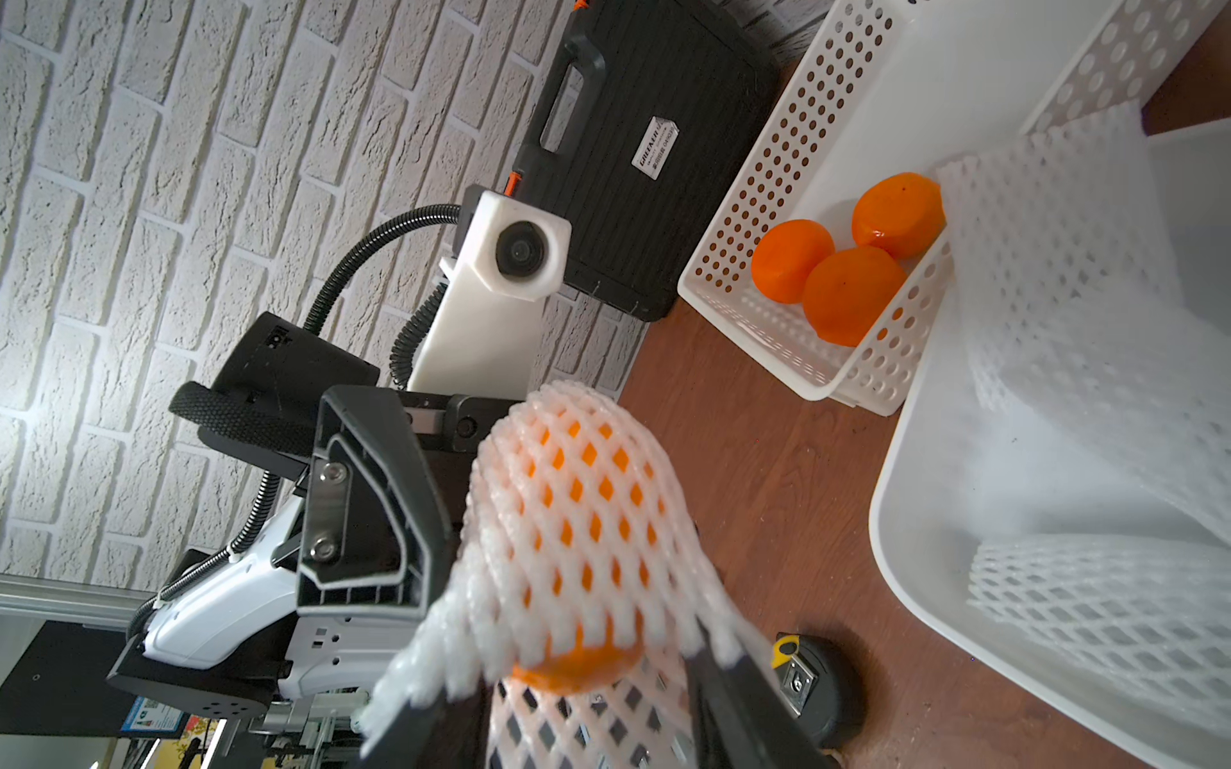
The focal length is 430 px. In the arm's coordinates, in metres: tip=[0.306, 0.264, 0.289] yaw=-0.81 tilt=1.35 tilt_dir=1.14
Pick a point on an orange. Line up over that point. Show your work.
Orange: at (797, 244)
Going straight down, the gripper lands at: (1036, 685)
Error right in the image ≈ -0.019 m
Error up in the image ≈ 0.311 m
Image right, in the arm's axes = (cos(yaw), sin(yaw)) = (cos(-0.81), sin(-0.81)) = (0.689, -0.724)
Image up, in the arm's axes = (-sin(yaw), cos(yaw)) = (0.724, 0.689)
Move = error right * image right + error up * image up = -0.019 * (0.689, -0.724) + 0.311 * (0.724, 0.689) = (0.212, 0.228) m
Goal = tip + move = (0.306, 0.264) + (0.212, 0.228) = (0.518, 0.492) m
Length of the move = sqrt(0.212^2 + 0.228^2) = 0.311 m
Lined up before moving (within 0.02 m)? 0.311 >= 0.02, so no
